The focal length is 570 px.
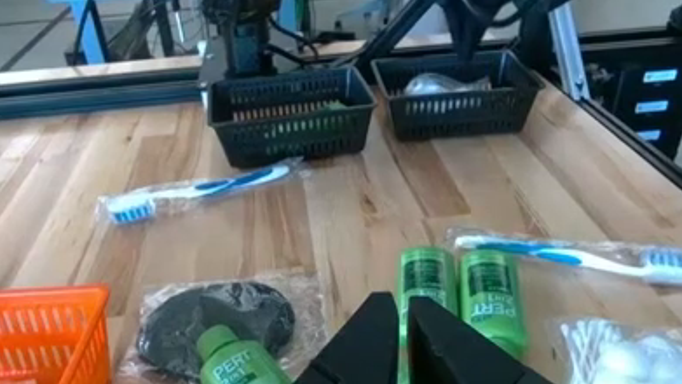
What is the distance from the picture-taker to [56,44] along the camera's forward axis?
141.03 inches

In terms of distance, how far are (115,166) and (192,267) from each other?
7.88 inches

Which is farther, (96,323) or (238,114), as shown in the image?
(238,114)

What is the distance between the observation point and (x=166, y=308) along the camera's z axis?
1.196 feet

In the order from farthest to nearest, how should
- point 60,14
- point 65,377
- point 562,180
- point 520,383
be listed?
point 60,14 → point 562,180 → point 65,377 → point 520,383

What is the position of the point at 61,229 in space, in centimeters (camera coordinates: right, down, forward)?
(-23.3, 3.2, 47.1)

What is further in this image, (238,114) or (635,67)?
(635,67)

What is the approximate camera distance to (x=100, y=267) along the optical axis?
42.3 centimetres

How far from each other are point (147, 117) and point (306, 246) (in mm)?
332

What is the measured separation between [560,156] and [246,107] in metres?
0.32

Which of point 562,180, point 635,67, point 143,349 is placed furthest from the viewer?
point 635,67

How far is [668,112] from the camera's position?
2.523ft

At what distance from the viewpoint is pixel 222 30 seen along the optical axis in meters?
0.66

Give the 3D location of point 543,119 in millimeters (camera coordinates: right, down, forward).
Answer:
(217, -77, 608)

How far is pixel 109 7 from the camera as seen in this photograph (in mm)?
1939

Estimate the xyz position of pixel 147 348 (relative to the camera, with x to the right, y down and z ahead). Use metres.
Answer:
(-0.118, 0.096, 0.340)

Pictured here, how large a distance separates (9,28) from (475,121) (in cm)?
441.1

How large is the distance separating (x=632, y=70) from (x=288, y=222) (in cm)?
53.7

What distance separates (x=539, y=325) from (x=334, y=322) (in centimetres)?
13.0

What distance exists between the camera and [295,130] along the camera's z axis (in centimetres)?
53.1

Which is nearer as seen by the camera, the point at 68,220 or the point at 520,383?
the point at 520,383

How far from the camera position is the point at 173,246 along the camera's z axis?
44.3 cm

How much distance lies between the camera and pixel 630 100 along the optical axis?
2.483 feet
